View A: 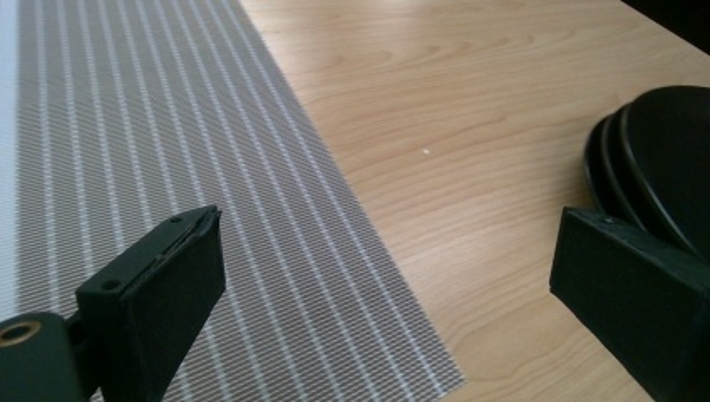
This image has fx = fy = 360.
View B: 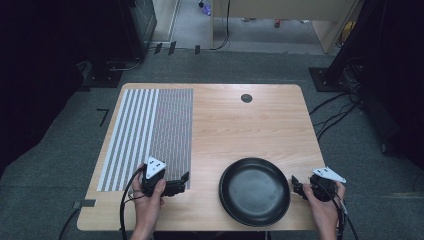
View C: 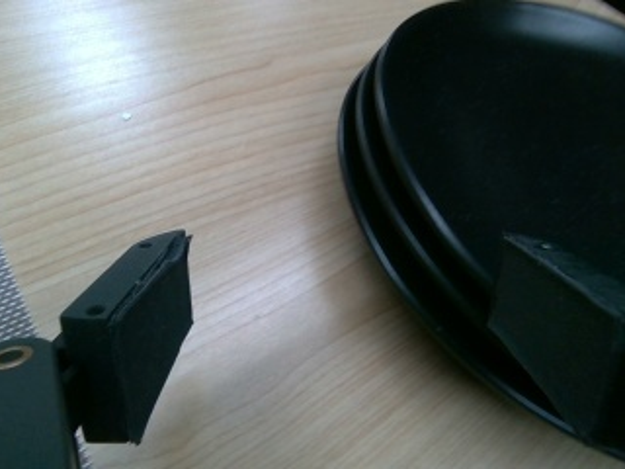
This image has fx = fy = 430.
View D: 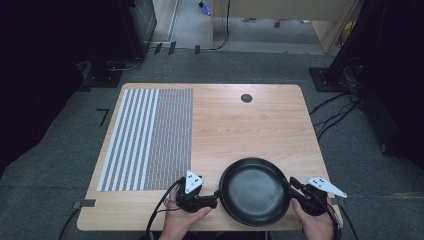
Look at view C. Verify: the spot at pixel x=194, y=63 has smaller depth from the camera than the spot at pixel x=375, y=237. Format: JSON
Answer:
{"value": false}
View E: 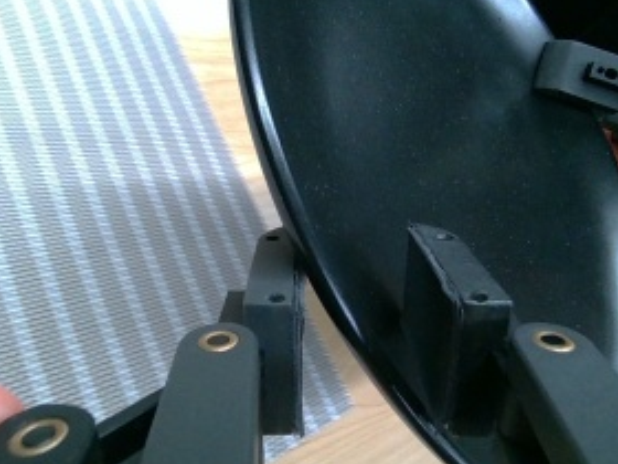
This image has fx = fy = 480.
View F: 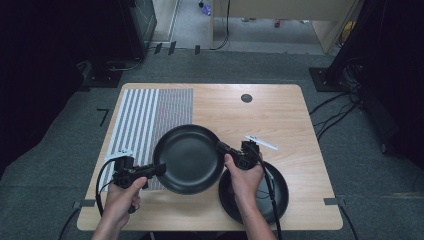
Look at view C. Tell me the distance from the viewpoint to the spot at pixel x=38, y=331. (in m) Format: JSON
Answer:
{"value_m": 0.124}
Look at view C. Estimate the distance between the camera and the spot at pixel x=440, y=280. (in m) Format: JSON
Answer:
{"value_m": 0.123}
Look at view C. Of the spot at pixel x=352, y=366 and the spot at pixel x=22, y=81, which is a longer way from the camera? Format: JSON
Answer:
{"value": "spot at pixel x=22, y=81"}
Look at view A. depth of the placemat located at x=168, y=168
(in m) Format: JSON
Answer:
{"value_m": 0.191}
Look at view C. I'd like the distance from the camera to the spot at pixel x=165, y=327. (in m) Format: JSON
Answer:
{"value_m": 0.083}
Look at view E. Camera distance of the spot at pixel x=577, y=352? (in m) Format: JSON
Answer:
{"value_m": 0.067}
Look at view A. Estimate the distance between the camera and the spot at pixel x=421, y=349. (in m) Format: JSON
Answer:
{"value_m": 0.157}
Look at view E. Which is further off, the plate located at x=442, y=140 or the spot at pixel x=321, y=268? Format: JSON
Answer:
{"value": "plate located at x=442, y=140"}
